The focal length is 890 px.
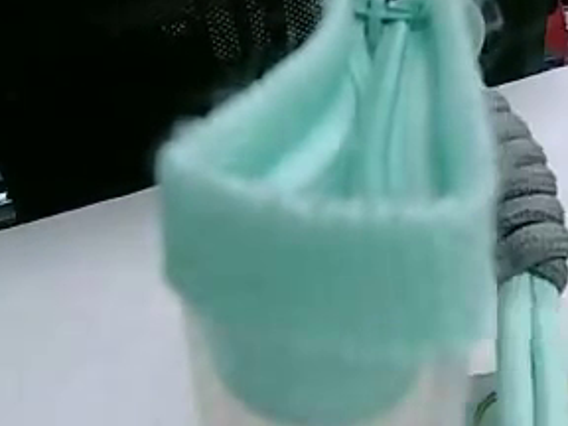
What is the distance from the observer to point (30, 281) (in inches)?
19.19

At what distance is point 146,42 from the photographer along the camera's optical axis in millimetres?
644

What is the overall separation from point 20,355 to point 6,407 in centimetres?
3.4

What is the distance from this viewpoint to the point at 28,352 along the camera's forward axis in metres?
0.440

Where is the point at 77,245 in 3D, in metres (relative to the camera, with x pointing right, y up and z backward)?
(-0.113, -0.019, -0.507)

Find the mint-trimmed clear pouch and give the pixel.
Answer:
(330, 288)

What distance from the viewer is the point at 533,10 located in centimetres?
68.8

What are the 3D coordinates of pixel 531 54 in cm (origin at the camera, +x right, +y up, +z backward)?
(19.8, 12.7, -71.4)

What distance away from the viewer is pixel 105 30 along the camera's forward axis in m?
0.631

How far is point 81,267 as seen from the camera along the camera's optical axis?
0.489 m

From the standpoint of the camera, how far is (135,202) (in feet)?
1.747

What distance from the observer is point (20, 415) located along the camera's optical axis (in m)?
0.405

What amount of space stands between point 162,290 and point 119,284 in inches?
1.01
